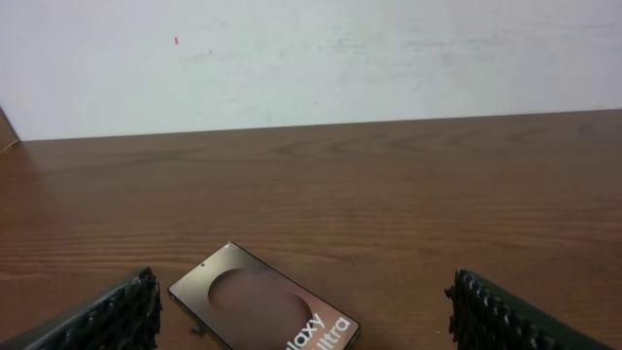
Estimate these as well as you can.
What's the forward offset of the phone seen at column 259, row 314 from the fingertips along the tool axis, in centimeters?

11.7 centimeters

Need to know: does aligning with the phone seen at column 259, row 314 require a leftward move of the jaws?

Yes

Looking through the gripper camera, what's the vertical distance between the gripper's aim line and the phone seen at column 259, row 314, in centimeters?

15.1 centimeters down

